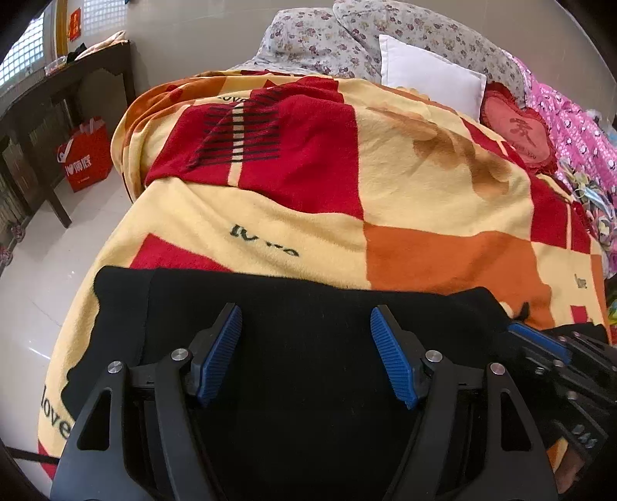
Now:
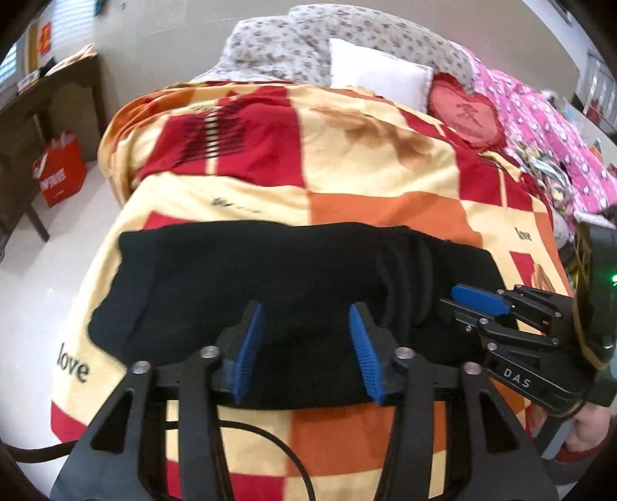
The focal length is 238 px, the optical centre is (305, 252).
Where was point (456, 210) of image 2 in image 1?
[529, 256]
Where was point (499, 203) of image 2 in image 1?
[565, 245]
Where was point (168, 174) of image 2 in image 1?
[178, 181]
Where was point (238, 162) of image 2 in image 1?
[270, 171]
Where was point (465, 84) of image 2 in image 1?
[517, 96]
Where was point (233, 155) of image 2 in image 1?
[265, 161]
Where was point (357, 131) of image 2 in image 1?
[429, 144]
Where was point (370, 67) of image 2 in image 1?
[423, 69]
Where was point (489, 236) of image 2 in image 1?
[556, 289]
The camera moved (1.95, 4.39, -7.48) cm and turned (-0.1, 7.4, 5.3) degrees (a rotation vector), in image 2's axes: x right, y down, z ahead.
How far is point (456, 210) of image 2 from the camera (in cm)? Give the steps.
Same point in image 1: (529, 256)
Lens distortion: too large to triangulate
Depth by eye ≈ 30.8 cm
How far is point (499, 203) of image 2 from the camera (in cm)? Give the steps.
Same point in image 1: (565, 245)
Lens distortion: too large to triangulate
Depth by eye ≈ 33.1 cm
